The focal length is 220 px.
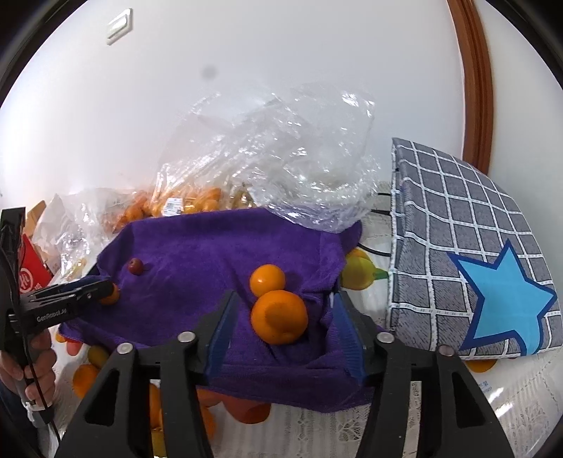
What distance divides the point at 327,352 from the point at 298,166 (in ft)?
0.785

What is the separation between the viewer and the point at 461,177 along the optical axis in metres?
0.236

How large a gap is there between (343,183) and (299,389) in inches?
9.05

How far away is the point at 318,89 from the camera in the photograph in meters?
0.189

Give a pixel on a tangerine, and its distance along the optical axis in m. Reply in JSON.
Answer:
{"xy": [278, 316], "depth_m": 0.145}

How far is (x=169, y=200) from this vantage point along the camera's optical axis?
1.209ft

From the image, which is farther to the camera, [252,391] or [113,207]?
[113,207]

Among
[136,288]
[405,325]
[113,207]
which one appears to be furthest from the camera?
[113,207]

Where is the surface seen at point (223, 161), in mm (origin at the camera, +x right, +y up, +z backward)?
(-112, 140, -361)

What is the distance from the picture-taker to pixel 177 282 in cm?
22.8

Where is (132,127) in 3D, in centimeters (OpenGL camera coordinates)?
(-36.8, 26.9, -37.1)

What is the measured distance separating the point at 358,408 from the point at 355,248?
18.0cm

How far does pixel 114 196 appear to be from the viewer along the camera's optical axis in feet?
1.176

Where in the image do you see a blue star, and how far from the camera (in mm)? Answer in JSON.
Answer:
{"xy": [471, 264], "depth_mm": 167}

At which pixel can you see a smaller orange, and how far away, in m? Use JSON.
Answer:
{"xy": [267, 279], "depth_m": 0.187}

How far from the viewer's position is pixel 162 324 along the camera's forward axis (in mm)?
181

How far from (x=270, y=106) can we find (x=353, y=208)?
0.266 m

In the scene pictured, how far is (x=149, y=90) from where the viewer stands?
12.69 inches

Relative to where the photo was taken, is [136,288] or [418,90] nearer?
[136,288]

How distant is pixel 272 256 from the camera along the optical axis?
24.8 cm
